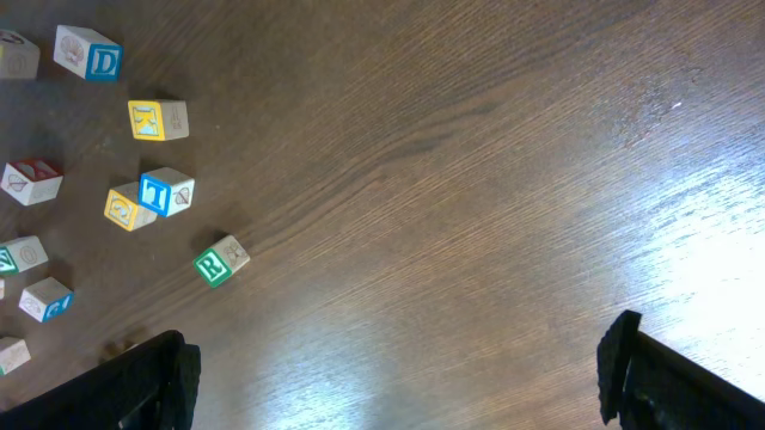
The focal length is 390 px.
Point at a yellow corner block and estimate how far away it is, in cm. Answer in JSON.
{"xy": [145, 109], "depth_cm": 30.5}
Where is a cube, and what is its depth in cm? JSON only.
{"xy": [221, 260], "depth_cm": 33.7}
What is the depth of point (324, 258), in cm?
34.7
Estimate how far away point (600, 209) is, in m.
0.282
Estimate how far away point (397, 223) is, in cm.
32.1
